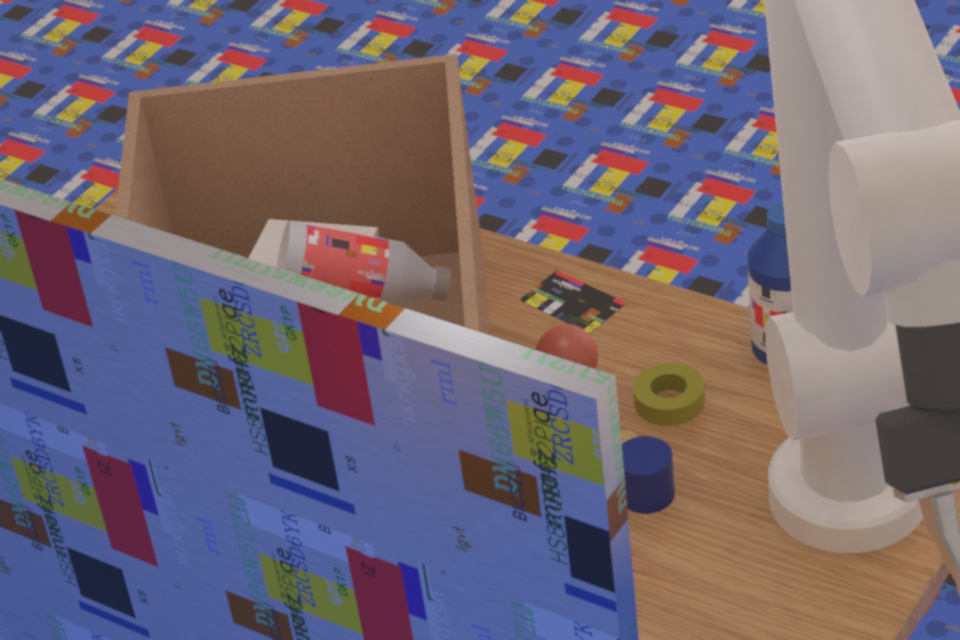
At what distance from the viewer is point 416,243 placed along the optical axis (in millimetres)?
2250

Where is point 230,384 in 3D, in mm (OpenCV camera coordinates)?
(-147, 38, 1382)

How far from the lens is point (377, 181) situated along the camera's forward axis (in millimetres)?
2202

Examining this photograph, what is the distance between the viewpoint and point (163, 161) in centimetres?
217.5

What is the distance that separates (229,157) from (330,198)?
104 millimetres

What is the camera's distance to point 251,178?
2.19 m

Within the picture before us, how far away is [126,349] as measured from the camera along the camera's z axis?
4.659 ft

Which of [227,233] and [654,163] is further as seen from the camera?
[654,163]

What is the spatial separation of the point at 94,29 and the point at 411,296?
2200 millimetres

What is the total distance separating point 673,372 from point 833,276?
1.017 feet

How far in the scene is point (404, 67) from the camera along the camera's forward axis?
212.4 cm

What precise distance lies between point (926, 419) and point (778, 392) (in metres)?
0.39

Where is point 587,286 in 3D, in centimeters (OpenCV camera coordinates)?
(10.1, -3.1, 220.2)

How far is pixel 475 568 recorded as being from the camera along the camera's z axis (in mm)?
1360

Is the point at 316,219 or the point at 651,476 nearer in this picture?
the point at 651,476

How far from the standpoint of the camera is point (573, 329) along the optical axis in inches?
81.53

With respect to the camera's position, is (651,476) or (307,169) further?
(307,169)

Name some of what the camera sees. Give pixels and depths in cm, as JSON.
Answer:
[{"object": "card", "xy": [572, 301], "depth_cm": 218.7}]
